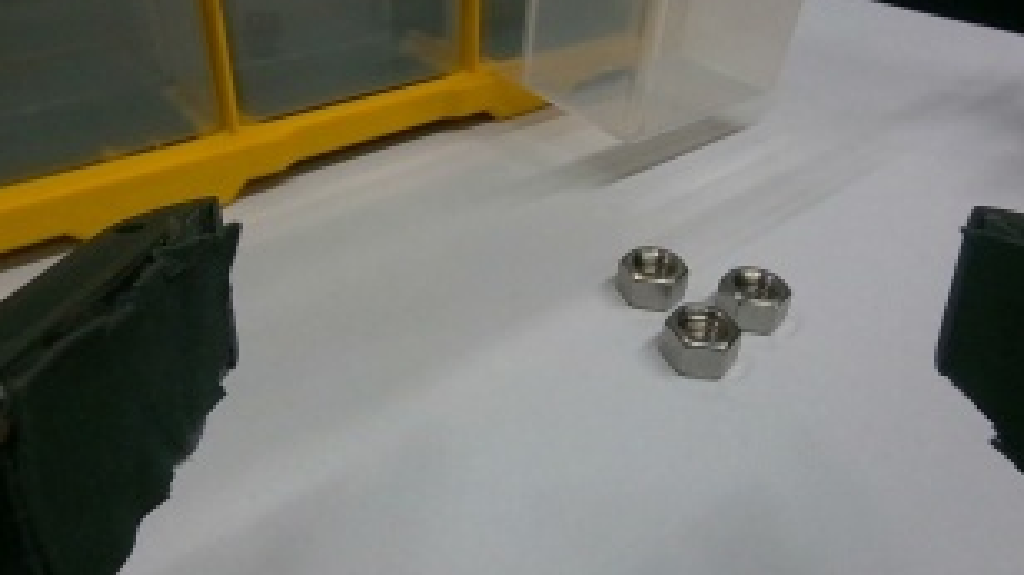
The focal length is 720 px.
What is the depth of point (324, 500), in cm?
17.2
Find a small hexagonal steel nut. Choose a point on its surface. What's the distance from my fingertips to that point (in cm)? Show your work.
Where the fingertips would meet: at (580, 251), depth: about 11.4 cm
Small hexagonal steel nut: at (756, 294), depth: about 24.3 cm
Ahead = object depth - fingertip depth = 24.3 - 11.4 = 12.9 cm
Right of the fingertips: about 7.0 cm
Down from the fingertips: about 2.3 cm
Total distance = sqrt(ahead^2 + right^2 + down^2) = sqrt(12.9^2 + 7.0^2 + 2.3^2) = 14.9 cm
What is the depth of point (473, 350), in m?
0.220
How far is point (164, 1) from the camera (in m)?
0.252
